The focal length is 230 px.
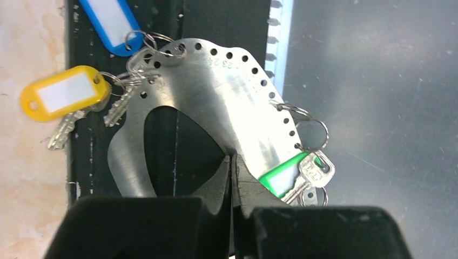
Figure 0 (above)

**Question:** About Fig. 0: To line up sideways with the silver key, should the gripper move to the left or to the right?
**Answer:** left

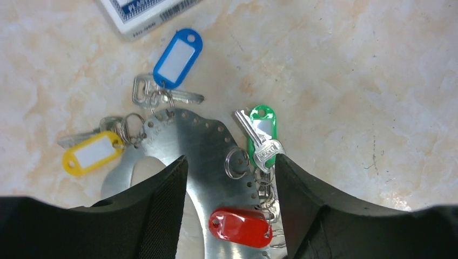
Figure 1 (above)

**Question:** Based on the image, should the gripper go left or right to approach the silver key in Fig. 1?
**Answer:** left

